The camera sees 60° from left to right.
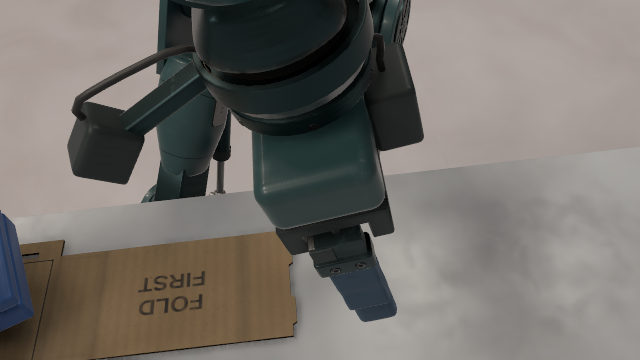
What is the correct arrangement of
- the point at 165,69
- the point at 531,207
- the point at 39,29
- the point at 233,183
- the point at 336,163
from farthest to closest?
the point at 39,29, the point at 233,183, the point at 165,69, the point at 531,207, the point at 336,163

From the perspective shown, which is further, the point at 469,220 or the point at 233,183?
the point at 233,183

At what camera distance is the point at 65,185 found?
63.80 inches

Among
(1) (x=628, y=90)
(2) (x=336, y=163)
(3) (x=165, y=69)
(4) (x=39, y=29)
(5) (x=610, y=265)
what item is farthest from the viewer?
(4) (x=39, y=29)

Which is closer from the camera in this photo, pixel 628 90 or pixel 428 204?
pixel 428 204

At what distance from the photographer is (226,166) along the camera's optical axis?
1.62m

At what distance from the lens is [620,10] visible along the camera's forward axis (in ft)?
6.31

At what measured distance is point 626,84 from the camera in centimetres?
171.7

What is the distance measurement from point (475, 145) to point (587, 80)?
1.495 feet

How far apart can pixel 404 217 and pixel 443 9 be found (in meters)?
1.72

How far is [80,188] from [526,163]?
144.3cm

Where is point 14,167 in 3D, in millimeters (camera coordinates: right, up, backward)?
(-919, 38, -1674)

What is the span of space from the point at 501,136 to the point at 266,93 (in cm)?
154.0

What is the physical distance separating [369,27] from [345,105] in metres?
0.03

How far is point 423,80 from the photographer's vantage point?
1782 millimetres

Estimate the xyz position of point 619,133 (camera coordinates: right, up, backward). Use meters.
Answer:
(0.864, 0.134, -1.606)

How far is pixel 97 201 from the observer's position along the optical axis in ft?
5.18

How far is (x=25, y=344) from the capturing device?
0.39 metres

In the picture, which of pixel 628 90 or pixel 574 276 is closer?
pixel 574 276

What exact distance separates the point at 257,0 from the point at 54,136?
1.76 m

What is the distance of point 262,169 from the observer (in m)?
0.21

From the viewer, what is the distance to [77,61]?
6.376ft

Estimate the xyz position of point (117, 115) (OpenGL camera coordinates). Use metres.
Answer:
(-0.082, 0.026, -0.225)
